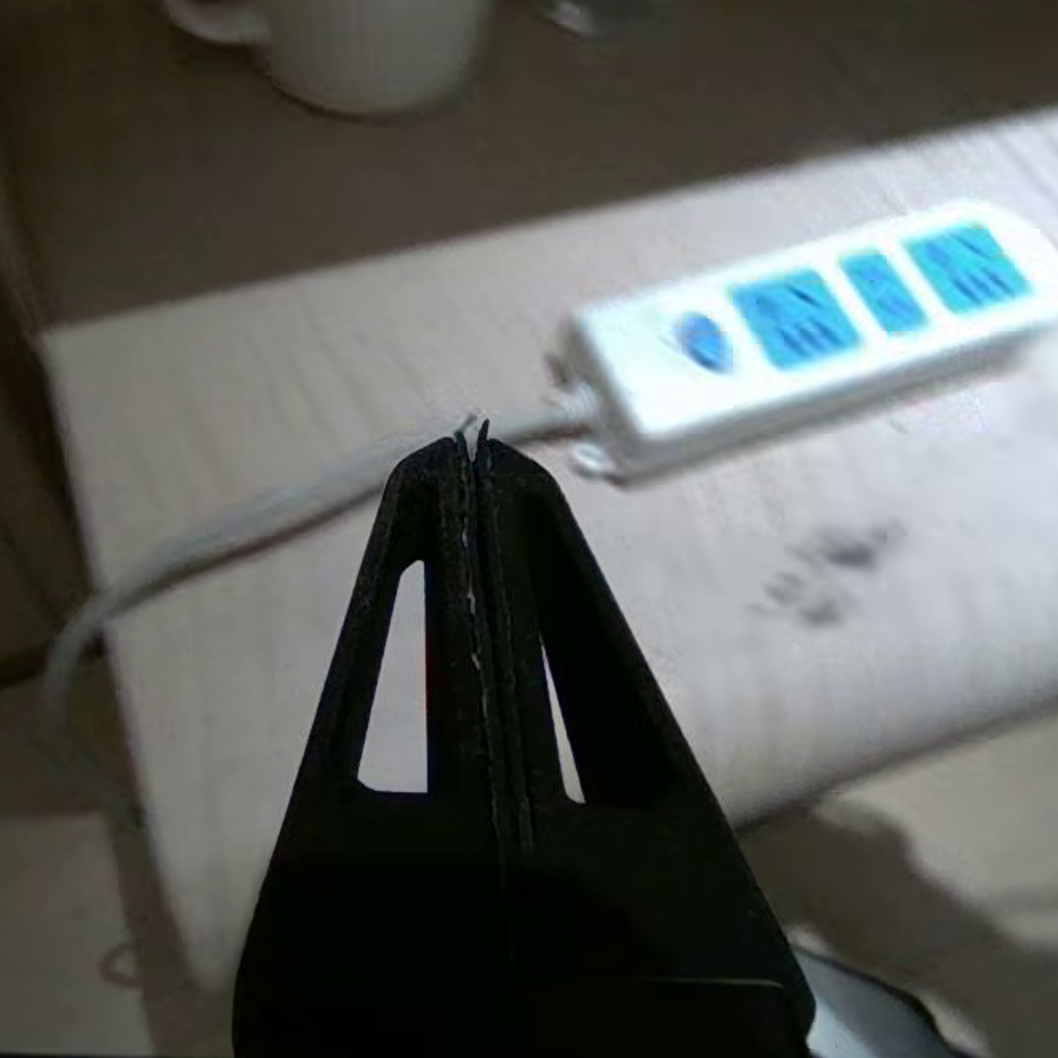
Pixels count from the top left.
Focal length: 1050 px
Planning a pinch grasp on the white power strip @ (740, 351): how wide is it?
I'd say 5.7 centimetres.
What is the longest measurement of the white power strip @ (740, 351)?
Probably 16.7 centimetres.
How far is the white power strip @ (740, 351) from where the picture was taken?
Maybe 33.2 centimetres.
